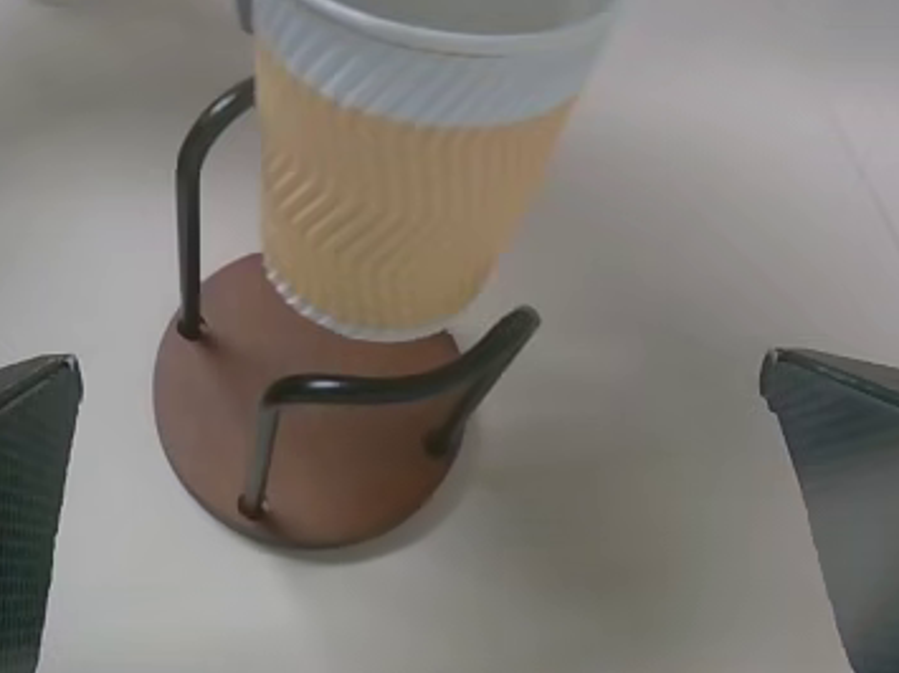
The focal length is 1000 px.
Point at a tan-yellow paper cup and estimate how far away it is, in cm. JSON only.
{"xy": [419, 84], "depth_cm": 17.0}
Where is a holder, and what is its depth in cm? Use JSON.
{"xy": [322, 383], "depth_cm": 24.6}
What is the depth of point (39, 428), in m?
0.092
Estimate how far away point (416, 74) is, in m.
0.168
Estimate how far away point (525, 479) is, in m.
0.332
